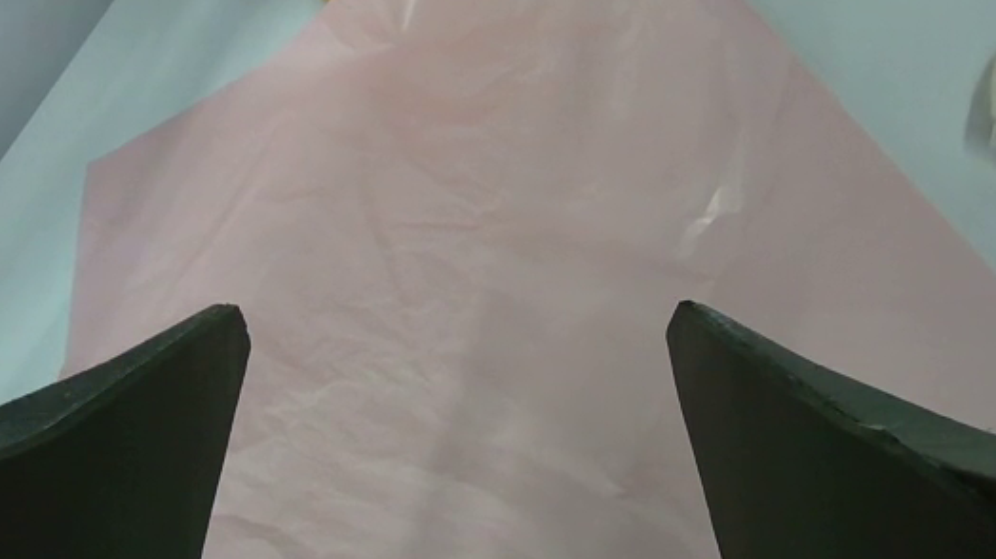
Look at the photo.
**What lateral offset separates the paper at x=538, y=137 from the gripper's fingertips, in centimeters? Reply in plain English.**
Roughly 5.3 cm right for the paper at x=538, y=137.

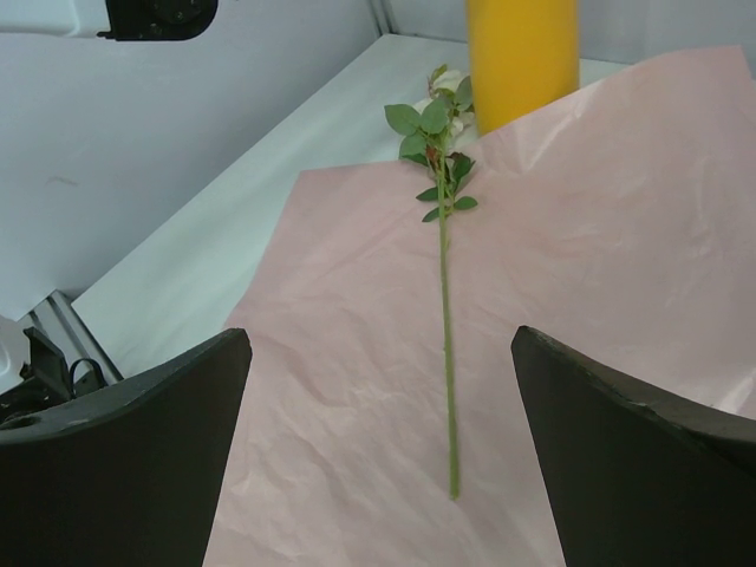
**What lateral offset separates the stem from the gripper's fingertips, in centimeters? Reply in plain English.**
Roughly 7.5 cm right for the stem.

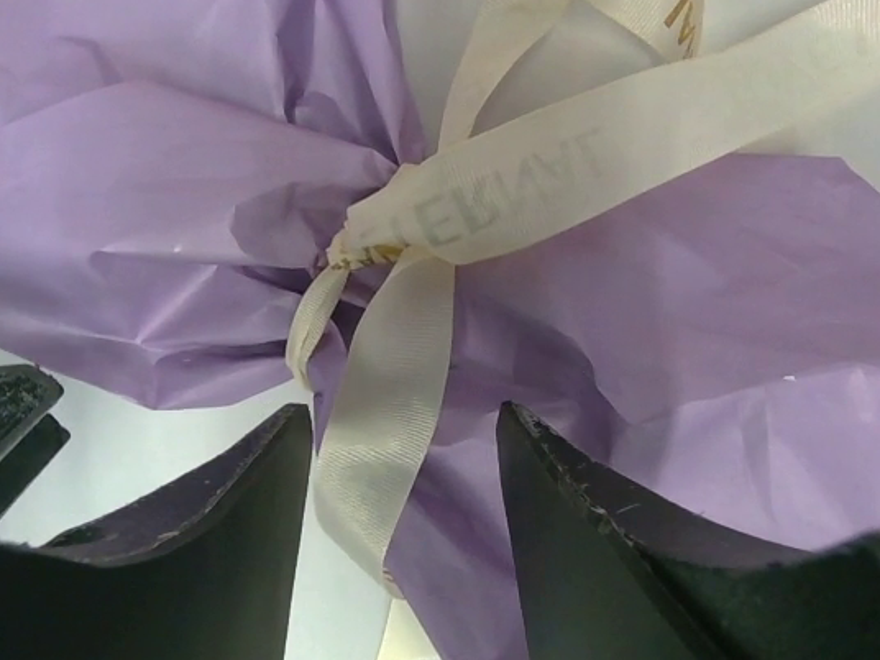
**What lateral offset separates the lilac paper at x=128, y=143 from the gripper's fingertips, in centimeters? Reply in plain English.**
Roughly 7.7 cm left for the lilac paper at x=128, y=143.

